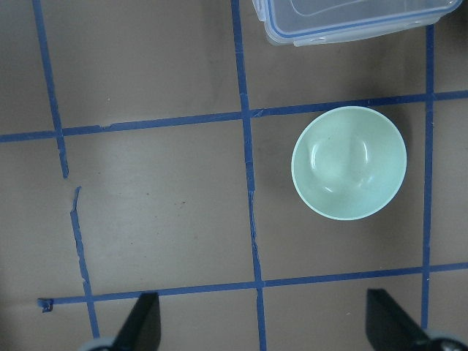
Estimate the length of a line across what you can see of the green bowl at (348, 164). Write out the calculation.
Actual span ≈ 13.6 cm
Edges: (348, 107), (348, 219)
Span in pixels = 219 - 107 = 112 px
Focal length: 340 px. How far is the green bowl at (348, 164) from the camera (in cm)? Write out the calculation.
Distance = focal length * actual span / span in pixels = 340 * 13.6 / 112 = 41.3 cm
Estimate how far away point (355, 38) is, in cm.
36.9
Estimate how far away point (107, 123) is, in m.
0.44
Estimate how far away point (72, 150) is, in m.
0.45
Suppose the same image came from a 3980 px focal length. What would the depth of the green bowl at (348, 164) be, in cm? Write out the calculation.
Distance = focal length * actual span / span in pixels = 3980 * 13.6 / 112 = 483.3 cm
